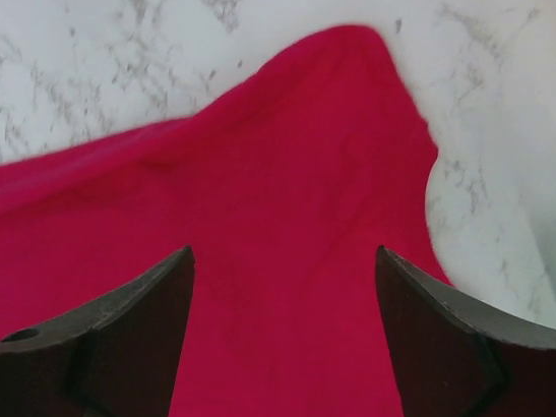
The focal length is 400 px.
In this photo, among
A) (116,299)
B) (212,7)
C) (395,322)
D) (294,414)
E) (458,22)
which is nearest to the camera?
(116,299)

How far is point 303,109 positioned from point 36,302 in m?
0.283

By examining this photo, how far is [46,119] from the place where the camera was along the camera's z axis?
0.371 meters

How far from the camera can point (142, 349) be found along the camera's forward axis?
0.320 feet

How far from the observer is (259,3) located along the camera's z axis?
358 mm

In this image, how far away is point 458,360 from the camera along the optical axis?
0.249 feet

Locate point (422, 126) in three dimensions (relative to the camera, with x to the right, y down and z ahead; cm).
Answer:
(11.9, -6.7, 32.1)

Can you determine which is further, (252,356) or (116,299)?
(252,356)

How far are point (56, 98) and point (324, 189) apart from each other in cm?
26.5

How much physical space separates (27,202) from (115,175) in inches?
3.21

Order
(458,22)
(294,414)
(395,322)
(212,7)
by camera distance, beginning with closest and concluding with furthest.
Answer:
1. (395,322)
2. (294,414)
3. (458,22)
4. (212,7)

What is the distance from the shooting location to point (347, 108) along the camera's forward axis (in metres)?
0.329

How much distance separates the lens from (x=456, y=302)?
9.2 cm

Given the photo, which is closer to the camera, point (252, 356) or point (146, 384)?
point (146, 384)

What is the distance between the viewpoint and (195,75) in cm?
35.7

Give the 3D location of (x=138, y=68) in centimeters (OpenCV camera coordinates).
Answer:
(-12.8, -12.9, 36.5)

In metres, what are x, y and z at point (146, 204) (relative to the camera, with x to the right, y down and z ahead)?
(-0.112, -0.003, 0.343)

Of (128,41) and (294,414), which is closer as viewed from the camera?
(294,414)

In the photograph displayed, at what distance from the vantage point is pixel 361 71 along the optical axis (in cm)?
32.9

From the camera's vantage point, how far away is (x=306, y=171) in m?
0.330

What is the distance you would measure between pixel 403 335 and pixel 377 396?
0.716 feet

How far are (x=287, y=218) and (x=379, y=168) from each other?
8.6 centimetres

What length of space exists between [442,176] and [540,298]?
11.8 centimetres
